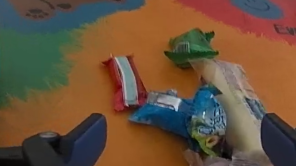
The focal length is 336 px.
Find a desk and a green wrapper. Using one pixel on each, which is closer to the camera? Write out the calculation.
Desk: at (80, 99), depth ≈ 27.2 cm
Green wrapper: at (190, 48), depth ≈ 32.9 cm
Compare the depths: 27.2 < 32.9
Closer to the camera: desk
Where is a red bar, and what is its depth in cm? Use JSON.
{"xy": [123, 81], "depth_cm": 28.1}
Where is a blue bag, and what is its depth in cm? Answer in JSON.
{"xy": [188, 112], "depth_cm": 24.8}
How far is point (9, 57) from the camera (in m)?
0.289
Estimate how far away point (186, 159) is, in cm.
23.3
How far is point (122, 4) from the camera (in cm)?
42.7
